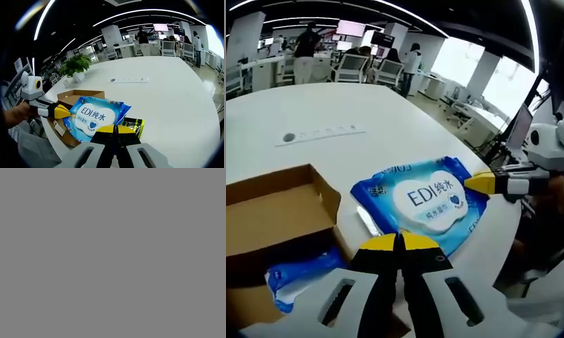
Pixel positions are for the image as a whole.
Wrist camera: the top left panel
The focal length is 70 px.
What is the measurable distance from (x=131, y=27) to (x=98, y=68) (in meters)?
6.198

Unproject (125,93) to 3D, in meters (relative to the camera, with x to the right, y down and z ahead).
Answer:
(0.052, 0.019, 0.389)

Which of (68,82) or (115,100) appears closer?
(115,100)

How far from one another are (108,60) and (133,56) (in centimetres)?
133.7

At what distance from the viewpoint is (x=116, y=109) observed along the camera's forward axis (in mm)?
146

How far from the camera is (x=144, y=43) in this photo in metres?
2.107

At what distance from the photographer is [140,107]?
289mm

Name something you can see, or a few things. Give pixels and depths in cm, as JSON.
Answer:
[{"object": "potted plant", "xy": [75, 66], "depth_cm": 63.8}, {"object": "flat power strip", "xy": [127, 80], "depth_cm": 48.7}, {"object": "box", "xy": [78, 94], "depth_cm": 48.7}, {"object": "pack", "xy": [93, 117], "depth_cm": 14.7}]

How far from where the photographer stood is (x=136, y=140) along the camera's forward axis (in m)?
0.062

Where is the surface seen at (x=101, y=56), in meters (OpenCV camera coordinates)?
(-0.966, -2.313, 4.751)

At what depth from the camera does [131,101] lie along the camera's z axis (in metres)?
0.334

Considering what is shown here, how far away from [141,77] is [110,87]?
218 millimetres

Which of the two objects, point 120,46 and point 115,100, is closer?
point 115,100

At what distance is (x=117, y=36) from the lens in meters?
4.423

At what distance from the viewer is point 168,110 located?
0.747ft

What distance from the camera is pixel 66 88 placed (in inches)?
29.41

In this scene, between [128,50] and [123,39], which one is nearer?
[128,50]

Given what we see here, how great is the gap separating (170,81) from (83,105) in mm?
455
